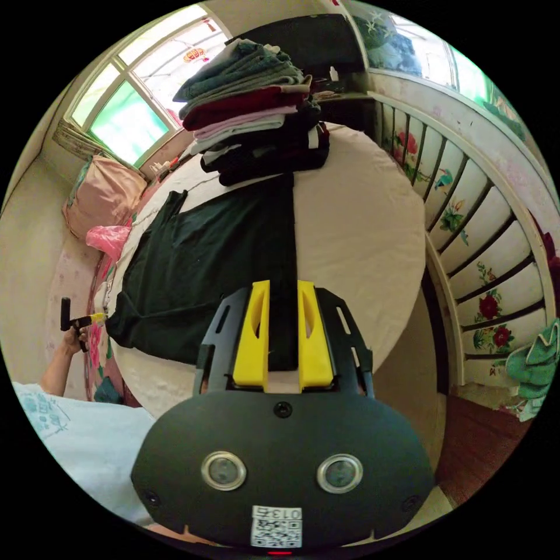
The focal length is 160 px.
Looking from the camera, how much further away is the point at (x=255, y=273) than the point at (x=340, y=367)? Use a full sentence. In this image, the point at (x=255, y=273) is behind the point at (x=340, y=367) by roughly 0.214 meters.
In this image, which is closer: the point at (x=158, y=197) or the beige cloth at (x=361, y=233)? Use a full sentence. Looking at the point at (x=158, y=197) and the beige cloth at (x=361, y=233), the camera sits closer to the beige cloth at (x=361, y=233).
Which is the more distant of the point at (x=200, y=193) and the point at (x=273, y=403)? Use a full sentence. Comparing the point at (x=273, y=403) and the point at (x=200, y=193), the more distant object is the point at (x=200, y=193).
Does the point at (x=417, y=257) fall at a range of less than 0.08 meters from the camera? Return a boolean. false
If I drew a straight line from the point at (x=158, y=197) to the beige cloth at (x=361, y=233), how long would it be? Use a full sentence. As the crow flies, the point at (x=158, y=197) to the beige cloth at (x=361, y=233) is 0.952 meters.
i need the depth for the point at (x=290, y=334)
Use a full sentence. The camera is separated from the point at (x=290, y=334) by 0.229 meters.
